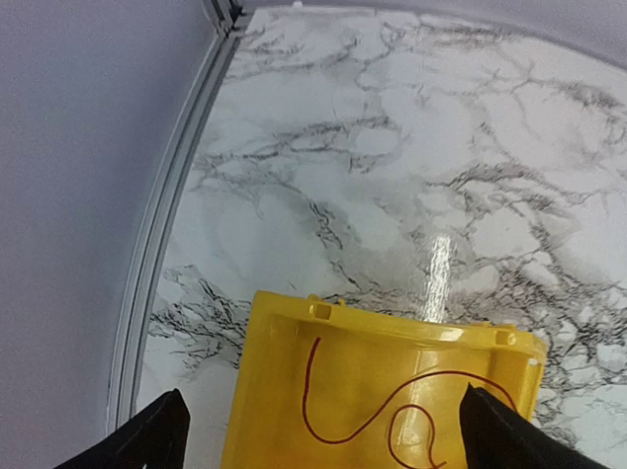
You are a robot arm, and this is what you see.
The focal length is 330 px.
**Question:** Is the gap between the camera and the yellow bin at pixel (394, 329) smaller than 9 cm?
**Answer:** no

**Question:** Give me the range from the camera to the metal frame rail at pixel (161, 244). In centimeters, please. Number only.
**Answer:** 27.1

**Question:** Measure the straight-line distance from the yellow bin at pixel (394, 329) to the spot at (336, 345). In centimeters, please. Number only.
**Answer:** 8.0

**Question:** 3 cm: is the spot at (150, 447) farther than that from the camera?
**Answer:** yes

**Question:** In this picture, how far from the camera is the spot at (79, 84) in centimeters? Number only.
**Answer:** 20.5

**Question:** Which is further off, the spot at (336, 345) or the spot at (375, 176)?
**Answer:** spot at (375, 176)

